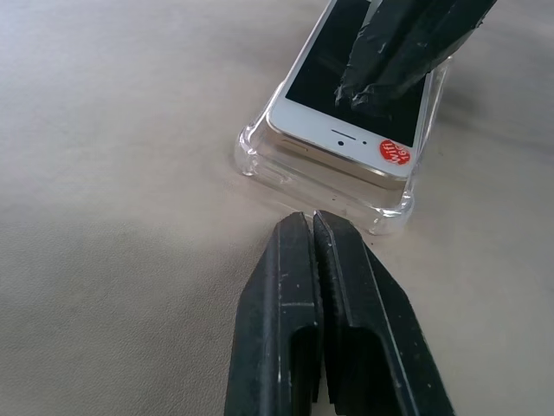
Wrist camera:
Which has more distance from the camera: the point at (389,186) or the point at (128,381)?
point at (389,186)

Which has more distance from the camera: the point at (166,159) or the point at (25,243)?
point at (166,159)

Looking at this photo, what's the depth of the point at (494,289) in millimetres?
103

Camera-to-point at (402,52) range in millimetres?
106

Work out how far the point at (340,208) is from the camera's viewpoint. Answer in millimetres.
110

